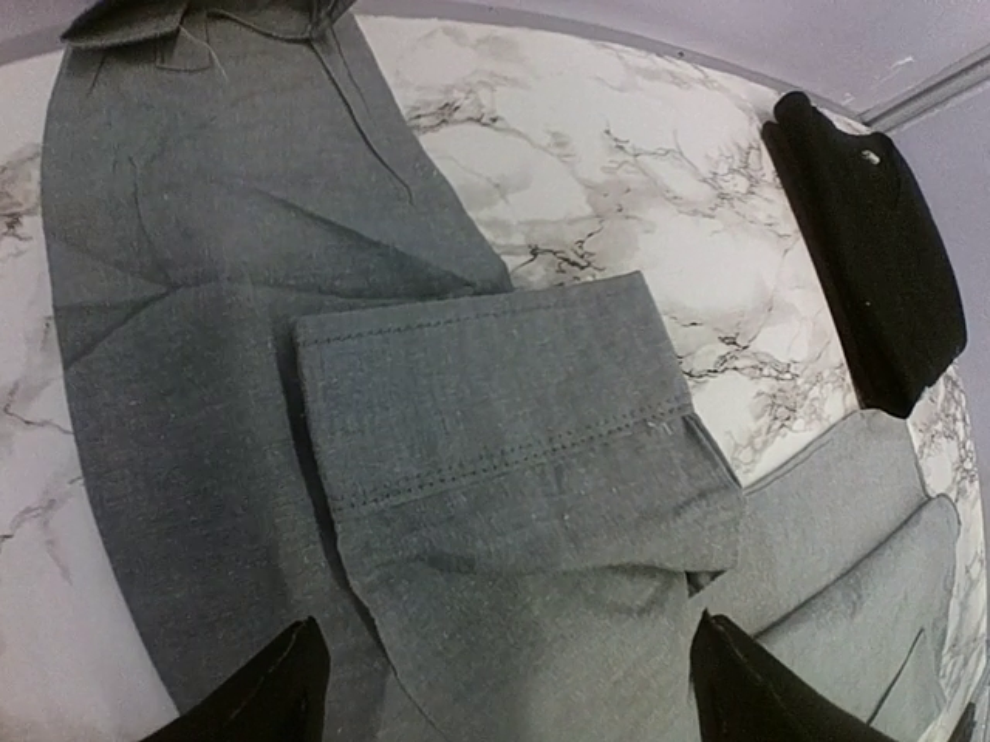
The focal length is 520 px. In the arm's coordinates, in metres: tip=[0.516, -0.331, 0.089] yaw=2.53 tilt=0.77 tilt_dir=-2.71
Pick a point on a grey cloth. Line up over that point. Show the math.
Grey cloth: at (531, 486)
Where the gripper would land: (419, 597)
Gap right in the picture ≈ 0.031 m
Gap up in the picture ≈ 0.034 m
Picture right, in the arm's axes = (cos(yaw), sin(yaw)) = (cos(2.53), sin(2.53)) = (-0.819, 0.574)
Picture up, in the arm's axes = (-sin(yaw), cos(yaw)) = (-0.574, -0.819)
Move = gap right × picture right + gap up × picture up = 0.031 × (-0.819, 0.574) + 0.034 × (-0.574, -0.819) = (-0.045, -0.010) m
New position = tip + move = (0.516, -0.331) + (-0.045, -0.010) = (0.471, -0.341) m
Distance to move = √((-0.045)² + (-0.010)²) = 0.046 m
Lined up before the move (within 0.02 m)? 0.046 ≥ 0.02, so no
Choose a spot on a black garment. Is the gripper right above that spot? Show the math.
Black garment: at (857, 201)
Where the gripper would land: (419, 597)
Gap right in the picture ≈ 0.319 m
Gap up in the picture ≈ 0.228 m
Picture right, in the arm's axes = (cos(yaw), sin(yaw)) = (cos(2.53), sin(2.53)) = (-0.819, 0.574)
Picture up, in the arm's axes = (-sin(yaw), cos(yaw)) = (-0.574, -0.819)
Move = gap right × picture right + gap up × picture up = 0.319 × (-0.819, 0.574) + 0.228 × (-0.574, -0.819) = (-0.392, -0.004) m
New position = tip + move = (0.516, -0.331) + (-0.392, -0.004) = (0.124, -0.335) m
Distance to move = √((-0.392)² + (-0.004)²) = 0.392 m
Lined up (within 0.02 m)? 0.392 ≥ 0.02, so no
